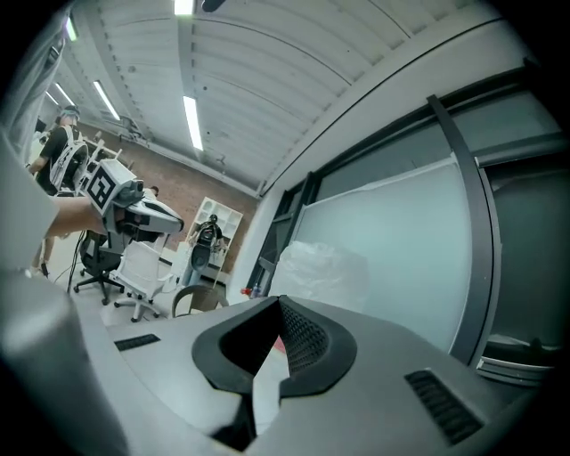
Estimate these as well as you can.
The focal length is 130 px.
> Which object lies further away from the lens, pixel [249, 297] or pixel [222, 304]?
Pixel [249, 297]
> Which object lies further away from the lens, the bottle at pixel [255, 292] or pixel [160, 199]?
Pixel [160, 199]
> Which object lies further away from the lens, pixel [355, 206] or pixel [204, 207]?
Pixel [204, 207]
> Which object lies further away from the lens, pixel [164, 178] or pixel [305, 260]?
Pixel [164, 178]
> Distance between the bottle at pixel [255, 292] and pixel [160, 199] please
Around 3.19 m
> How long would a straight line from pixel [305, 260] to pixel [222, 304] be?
Around 1.37 m
